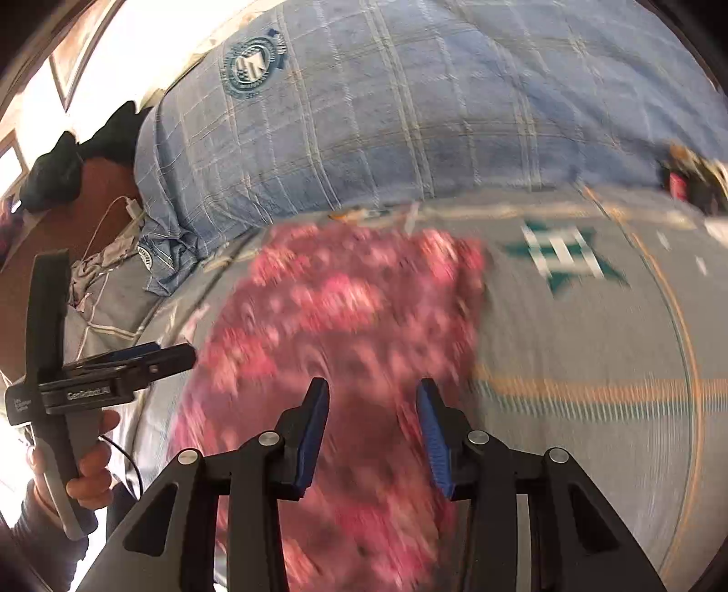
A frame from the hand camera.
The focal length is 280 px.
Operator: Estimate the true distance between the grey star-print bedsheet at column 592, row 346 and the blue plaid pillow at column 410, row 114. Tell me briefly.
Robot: roughly 34.3 cm
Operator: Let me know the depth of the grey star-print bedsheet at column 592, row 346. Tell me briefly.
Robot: 13.2 cm from the camera.
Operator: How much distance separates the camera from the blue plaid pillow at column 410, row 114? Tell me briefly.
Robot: Close to 30.7 cm.
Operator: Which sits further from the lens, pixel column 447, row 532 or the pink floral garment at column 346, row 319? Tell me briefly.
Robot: The pink floral garment at column 346, row 319 sits farther back.
